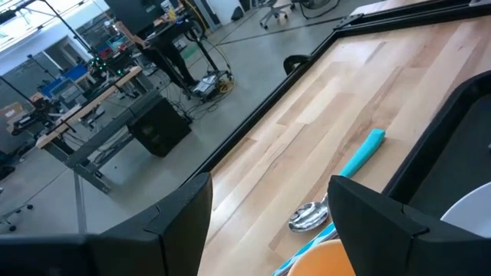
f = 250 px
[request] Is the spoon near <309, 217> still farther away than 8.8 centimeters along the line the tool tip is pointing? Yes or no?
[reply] Yes.
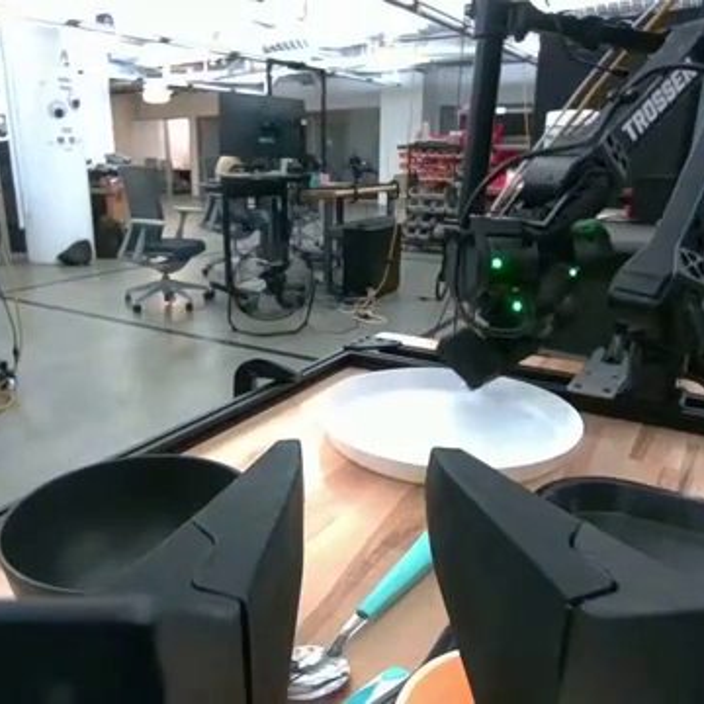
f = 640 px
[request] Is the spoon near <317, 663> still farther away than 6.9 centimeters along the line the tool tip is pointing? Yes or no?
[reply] Yes.
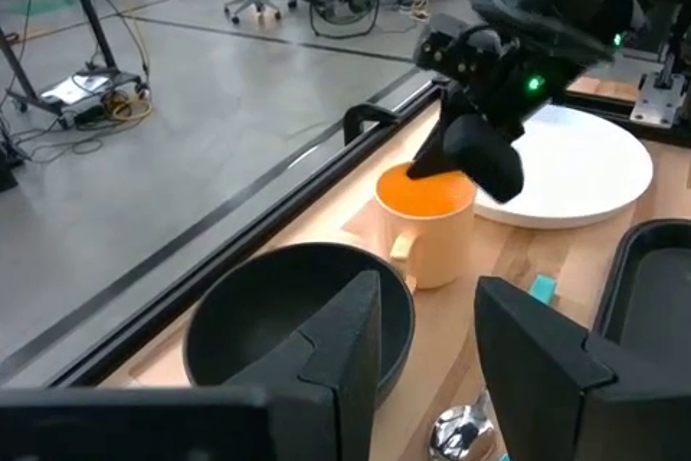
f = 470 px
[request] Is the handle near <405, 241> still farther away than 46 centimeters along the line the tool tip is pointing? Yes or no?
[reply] No.
